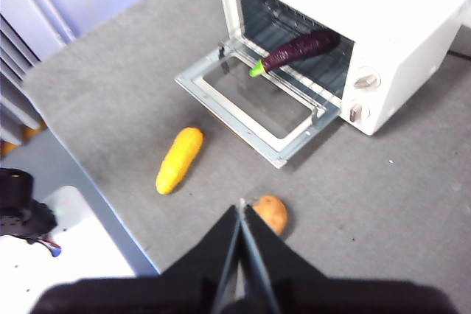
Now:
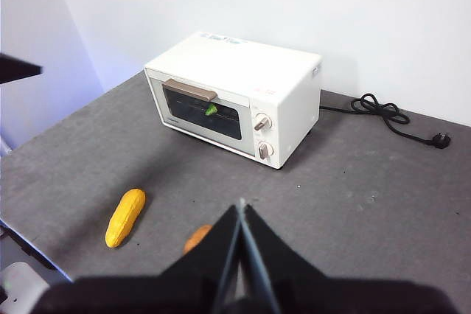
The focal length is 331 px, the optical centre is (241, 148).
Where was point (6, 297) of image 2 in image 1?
[56, 224]
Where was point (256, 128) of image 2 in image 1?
[356, 86]
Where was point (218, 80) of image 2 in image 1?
[318, 6]
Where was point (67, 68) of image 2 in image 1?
out of view
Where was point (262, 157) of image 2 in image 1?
[352, 119]
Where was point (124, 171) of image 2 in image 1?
[182, 97]
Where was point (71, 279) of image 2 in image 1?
[120, 219]
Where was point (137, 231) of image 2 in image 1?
[191, 179]
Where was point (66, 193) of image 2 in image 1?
[119, 114]
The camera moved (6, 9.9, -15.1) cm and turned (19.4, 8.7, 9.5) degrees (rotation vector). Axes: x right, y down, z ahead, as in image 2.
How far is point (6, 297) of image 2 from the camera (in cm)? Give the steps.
Same point in image 1: (56, 224)
Lens distortion: small
With the camera's turn undone = (56, 224) rotated by (-19.4, -8.7, -9.5) degrees = (-29, 422)
Shift in y = 422 − 297 = 125 px
Pixels from centre = 422 − 148 = 274 px
Depth = (focal length × move down − pixels from centre × move ahead) ÷ shift = (331 × 9.9 − 274 × (-15.1)) ÷ 125 = (3276.9 − (-4137.4)) ÷ 125 = 7414.3 ÷ 125 = 59.3 cm
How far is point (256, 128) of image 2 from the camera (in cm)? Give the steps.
Same point in image 1: (356, 86)
Lens distortion: small
With the camera's turn undone = (356, 86) rotated by (-19.4, -8.7, -9.5) degrees = (299, 186)
Shift in y = 186 − 128 = 58 px
Pixels from centre = 186 − 148 = 38 px
Depth = (focal length × move down − pixels from centre × move ahead) ÷ shift = (331 × 9.9 − 38 × (-15.1)) ÷ 58 = (3276.9 − (-573.8)) ÷ 58 = 3850.7 ÷ 58 = 66.4 cm
